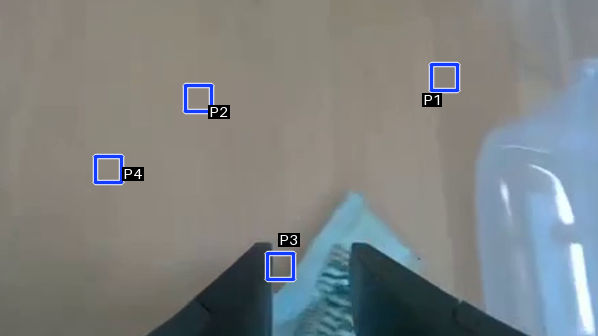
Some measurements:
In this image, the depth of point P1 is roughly eighteen centimetres.
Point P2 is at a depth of thirteen centimetres.
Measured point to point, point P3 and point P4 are five centimetres apart.
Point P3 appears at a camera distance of thirteen centimetres.
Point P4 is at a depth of eleven centimetres.
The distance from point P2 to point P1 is ten centimetres.
